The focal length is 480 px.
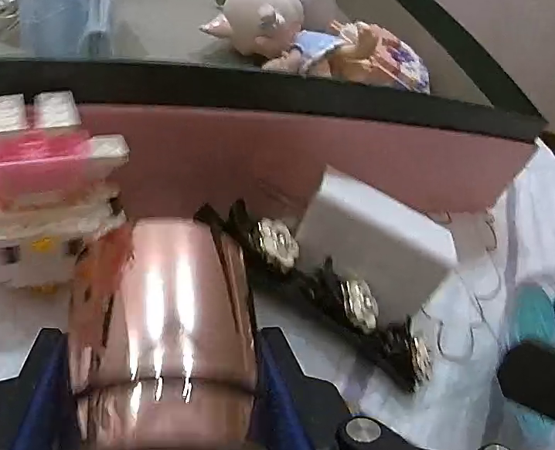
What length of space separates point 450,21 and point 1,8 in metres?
0.237

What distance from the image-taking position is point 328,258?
5.76 inches

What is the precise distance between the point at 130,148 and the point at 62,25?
5.5 centimetres

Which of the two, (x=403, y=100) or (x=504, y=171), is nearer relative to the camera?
(x=403, y=100)

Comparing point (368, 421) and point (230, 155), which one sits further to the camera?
point (230, 155)

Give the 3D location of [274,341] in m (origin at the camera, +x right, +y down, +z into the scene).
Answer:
(0.000, 0.026, 0.106)

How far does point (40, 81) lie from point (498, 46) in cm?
203.3

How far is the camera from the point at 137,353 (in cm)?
8.6

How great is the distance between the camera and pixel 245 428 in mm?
90

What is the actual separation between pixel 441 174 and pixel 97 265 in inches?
5.74

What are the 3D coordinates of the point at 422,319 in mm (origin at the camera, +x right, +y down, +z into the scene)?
(56, 35, 173)

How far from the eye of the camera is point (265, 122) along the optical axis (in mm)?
135

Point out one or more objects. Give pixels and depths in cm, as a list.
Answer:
- rose-gold cup (164,328): 8.9 cm
- pink box (245,166): 14.7 cm

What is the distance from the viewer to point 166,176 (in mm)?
140

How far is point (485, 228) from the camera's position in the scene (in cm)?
22.4

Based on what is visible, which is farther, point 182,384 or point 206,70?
point 206,70

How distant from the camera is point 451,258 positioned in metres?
0.143

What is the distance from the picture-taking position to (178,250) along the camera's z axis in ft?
0.335
